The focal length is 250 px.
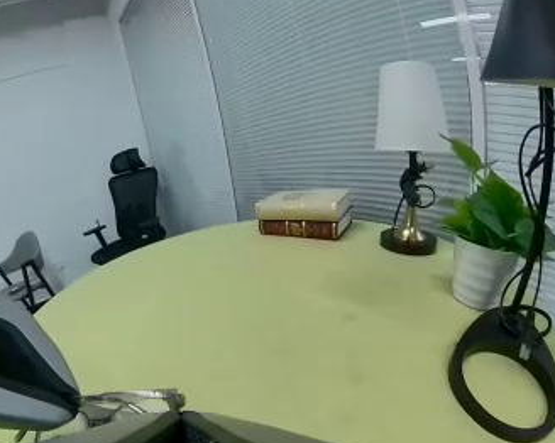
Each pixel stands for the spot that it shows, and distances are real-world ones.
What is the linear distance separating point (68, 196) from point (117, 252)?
75.1cm

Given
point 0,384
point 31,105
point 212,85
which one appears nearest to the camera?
point 0,384

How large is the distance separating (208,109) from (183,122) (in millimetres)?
330

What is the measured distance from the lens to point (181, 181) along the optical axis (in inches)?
74.63

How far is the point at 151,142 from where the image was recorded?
6.909 ft

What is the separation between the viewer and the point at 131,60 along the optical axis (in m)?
1.915

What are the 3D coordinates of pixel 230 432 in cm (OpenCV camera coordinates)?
(-1.2, 8.1, 7.9)

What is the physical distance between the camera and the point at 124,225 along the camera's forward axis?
1938mm

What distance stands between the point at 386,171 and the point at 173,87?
1445 millimetres

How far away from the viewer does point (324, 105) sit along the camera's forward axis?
95.6cm

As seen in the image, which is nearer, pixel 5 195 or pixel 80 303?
pixel 80 303

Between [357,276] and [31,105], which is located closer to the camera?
[357,276]

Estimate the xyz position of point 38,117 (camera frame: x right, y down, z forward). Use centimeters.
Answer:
(-188.7, -103.1, 153.4)

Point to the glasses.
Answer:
(122, 399)

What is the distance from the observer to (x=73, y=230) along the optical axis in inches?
70.27

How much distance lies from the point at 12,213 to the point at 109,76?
1.521 metres

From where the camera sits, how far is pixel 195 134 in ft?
5.170

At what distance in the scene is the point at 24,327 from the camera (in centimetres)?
10.8
